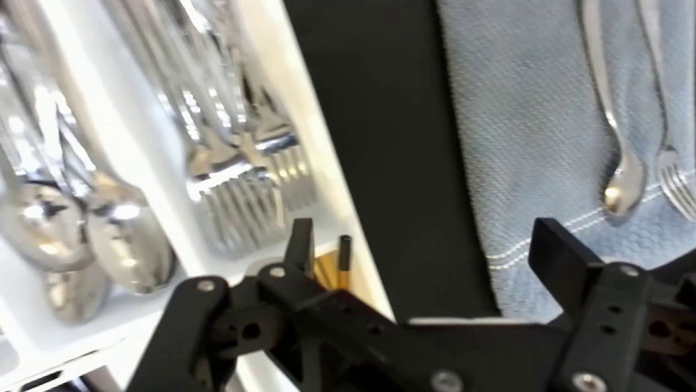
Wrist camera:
So how far away from us is the blue towel at (523, 109) in this picture? (in millimeters) Format: JSON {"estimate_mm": 287}
Now determine: the point at (534, 183) or the cutlery holder at (109, 109), which is farther from the camera? Format: JSON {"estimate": "point at (534, 183)"}
Which lies at the greater depth: the point at (385, 242) or the point at (664, 228)? Format: JSON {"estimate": "point at (664, 228)"}
Give me the depth of the point at (637, 232). (in millimeters) Format: JSON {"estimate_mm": 336}
Distance of the point at (142, 260) from the lens? (in millimeters) Format: JSON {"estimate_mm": 225}
Give me the range from the camera to the point at (34, 361). (in millimeters) Format: JSON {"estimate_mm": 209}
need distance the cutlery holder at (109, 109) to the blue towel at (523, 109)
(in millimeters) Format: JSON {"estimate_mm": 259}
Distance of the point at (465, 317) from the lens? (in millimeters) Format: JSON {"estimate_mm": 324}
